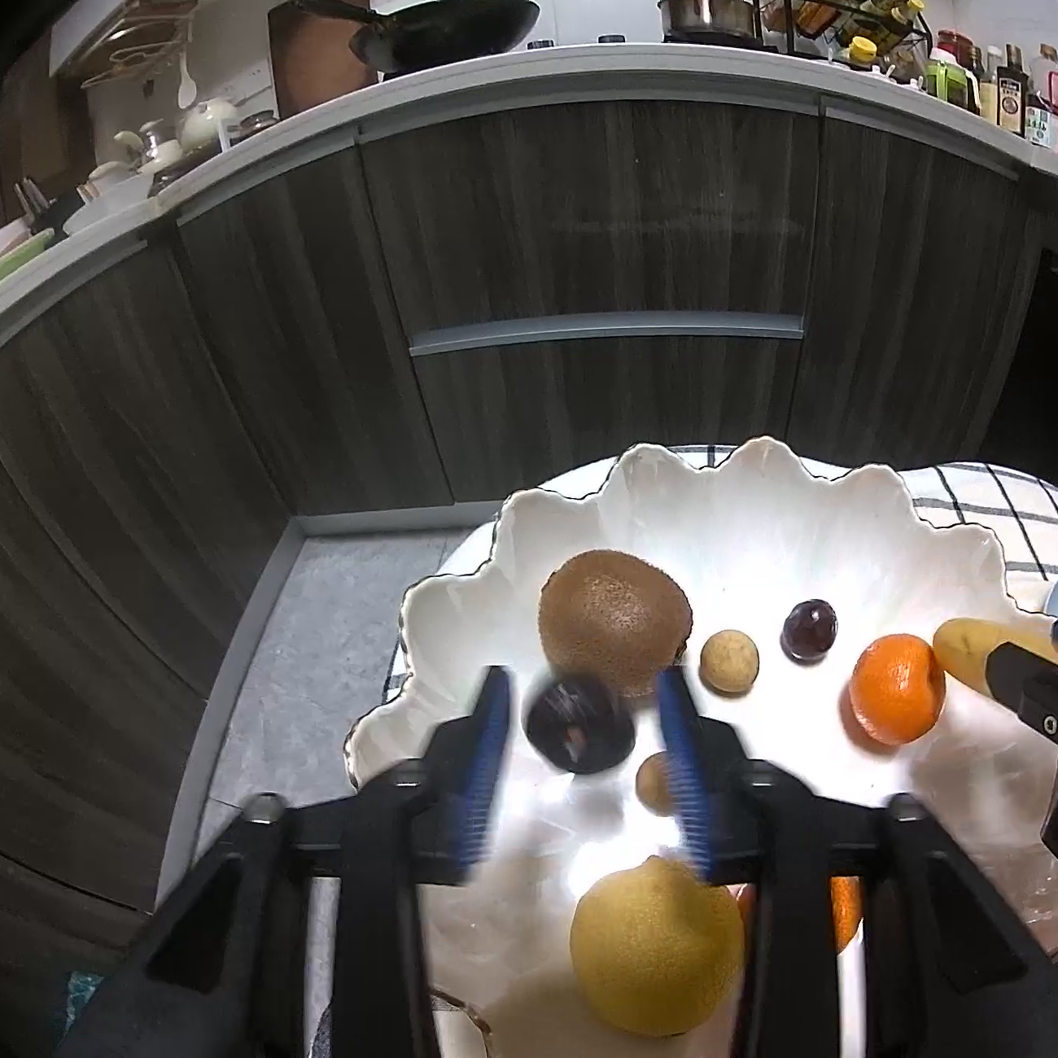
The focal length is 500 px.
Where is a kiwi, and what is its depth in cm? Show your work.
Location: (614, 622)
Edge pixels: (542, 589), (684, 647)
Size in the image = √((684 - 542)² + (647 - 589)²) = 153 px
Real size ≈ 6.1 cm
Distance = focal length · real size / size in the image = 500 · 6.1 / 153 = 19.9 cm
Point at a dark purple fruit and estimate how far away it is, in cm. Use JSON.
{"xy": [581, 726], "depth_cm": 10.9}
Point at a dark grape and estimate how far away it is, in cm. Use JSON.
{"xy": [808, 631], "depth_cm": 20.9}
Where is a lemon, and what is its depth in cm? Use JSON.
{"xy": [656, 944], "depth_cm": 10.3}
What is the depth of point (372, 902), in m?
0.047
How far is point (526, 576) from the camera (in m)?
0.214
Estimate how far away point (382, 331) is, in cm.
65.9
